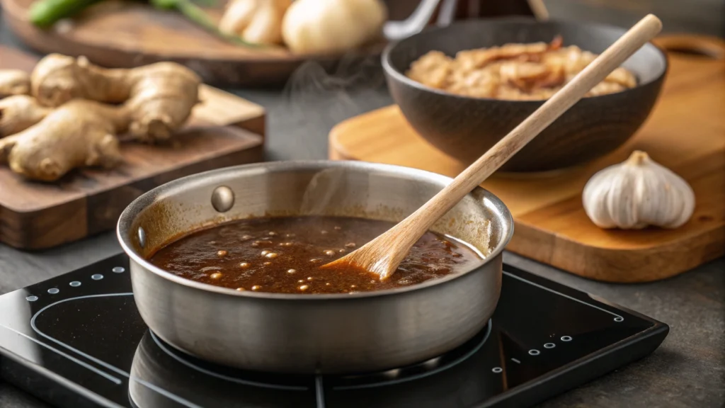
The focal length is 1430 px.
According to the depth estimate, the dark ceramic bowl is 34.9 inches from the camera.
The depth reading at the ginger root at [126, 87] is 38.9 inches.
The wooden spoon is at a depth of 29.9 inches.
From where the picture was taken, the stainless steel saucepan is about 26.0 inches away.
